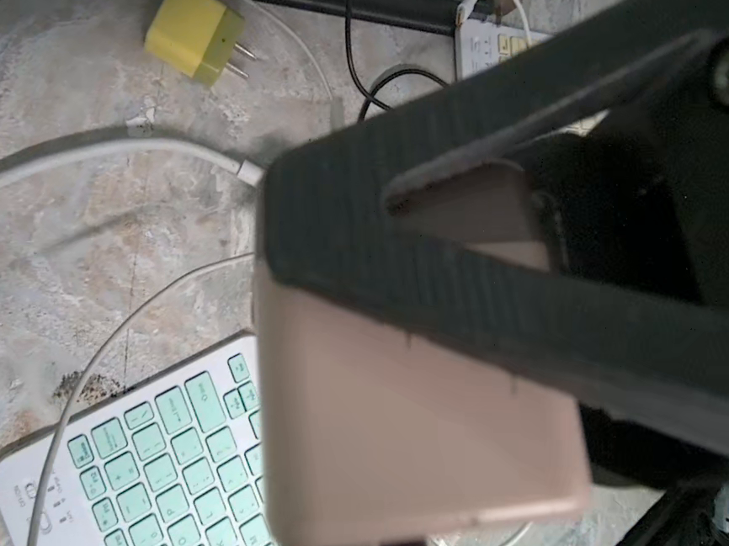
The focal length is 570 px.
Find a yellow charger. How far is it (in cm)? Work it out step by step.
Location: (191, 38)
Edge pixels: (184, 74), (224, 4)
Size in pixels = √((224 - 184)² + (74 - 4)²) = 81 px
Physical size ≈ 4.5 cm
Distance = focal length × physical size / size in pixels = 570 × 4.5 / 81 = 31.7 cm
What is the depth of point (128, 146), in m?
0.313
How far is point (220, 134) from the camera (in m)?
0.349
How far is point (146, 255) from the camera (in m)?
0.322
